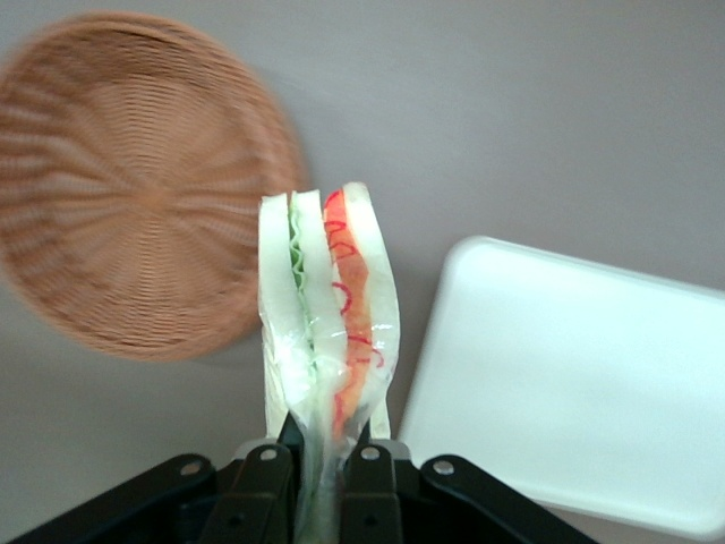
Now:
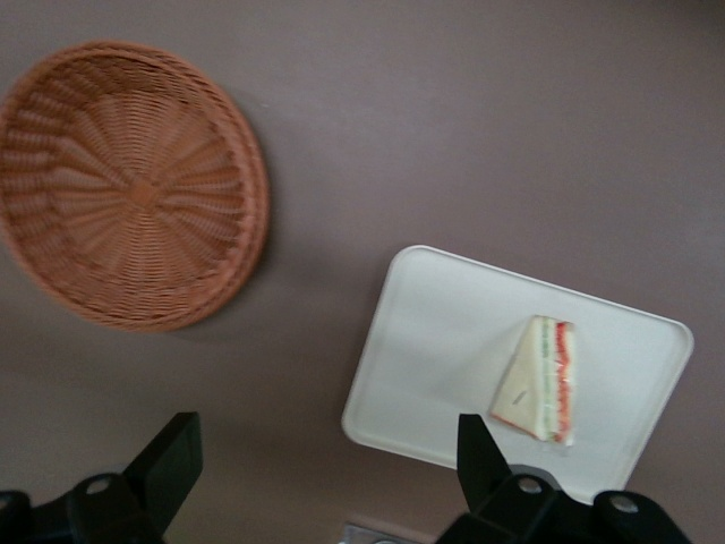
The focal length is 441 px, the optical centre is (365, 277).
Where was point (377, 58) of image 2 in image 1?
[422, 16]
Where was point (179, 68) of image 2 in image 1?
[188, 39]
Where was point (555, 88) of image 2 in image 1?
[640, 37]
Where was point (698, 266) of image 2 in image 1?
out of view
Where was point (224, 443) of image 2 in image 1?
hidden
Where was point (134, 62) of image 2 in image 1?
[133, 37]
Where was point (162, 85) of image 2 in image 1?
[169, 65]
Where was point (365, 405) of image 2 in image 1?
[424, 430]
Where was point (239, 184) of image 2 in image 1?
[265, 177]
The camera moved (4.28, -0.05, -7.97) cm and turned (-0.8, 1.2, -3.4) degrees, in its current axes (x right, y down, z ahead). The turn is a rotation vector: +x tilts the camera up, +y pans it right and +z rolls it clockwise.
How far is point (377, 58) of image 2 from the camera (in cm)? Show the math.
In image 1: (422, 16)
Lens distortion: small
Without the rotation = (422, 16) rotated by (0.8, -1.2, 3.4) degrees = (429, 12)
Parallax in x = 429 - 377 = 52 px
Pixels from centre = 429 - 365 = 64 px
Depth = (focal length * move right - pixels from centre * move ahead) / parallax = (441 * 4.28 - 64 * (-7.97)) / 52 = (1887.48 - (-510.08)) / 52 = 2397.56 / 52 = 46.1 cm
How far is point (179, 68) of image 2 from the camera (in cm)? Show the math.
In image 1: (188, 39)
Lens distortion: small
Without the rotation = (188, 39) rotated by (0.8, -1.2, 3.4) degrees = (191, 18)
Parallax in y = 18 - 68 = -50 px
Pixels from centre = 18 - 277 = -259 px
Depth = (focal length * move down - pixels from centre * move ahead) / parallax = (441 * (-0.05) - (-259) * (-7.97)) / (-50) = (-22.05 - 2064.23) / (-50) = -2086.28 / (-50) = 41.7 cm
